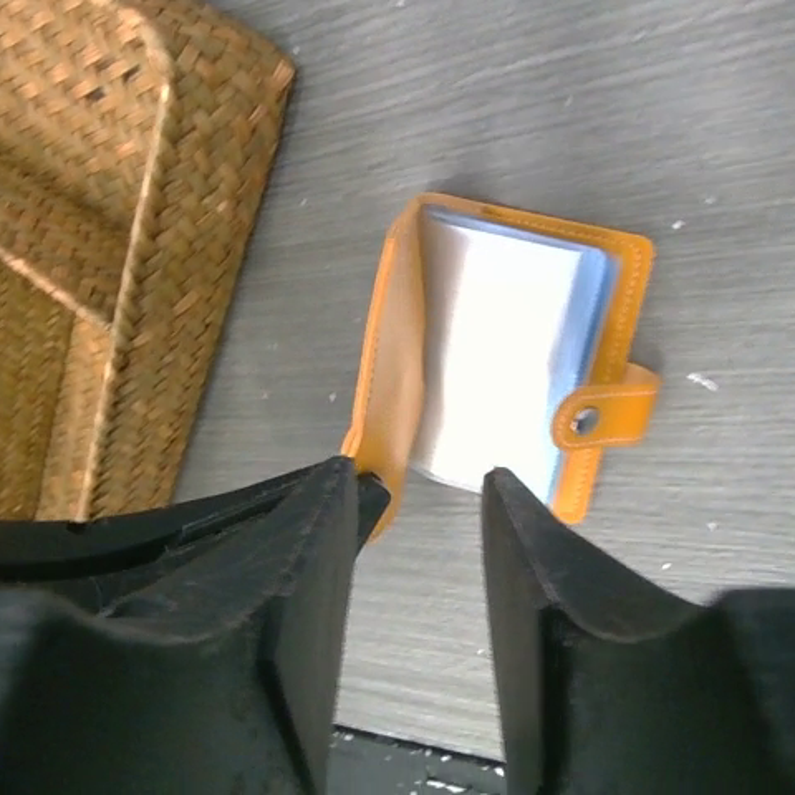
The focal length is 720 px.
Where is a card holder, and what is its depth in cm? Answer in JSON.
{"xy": [419, 360], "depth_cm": 24.7}
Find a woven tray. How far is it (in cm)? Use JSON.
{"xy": [53, 128], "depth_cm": 31.5}
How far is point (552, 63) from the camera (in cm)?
22.1
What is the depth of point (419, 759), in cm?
34.3
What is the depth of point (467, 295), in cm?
24.0
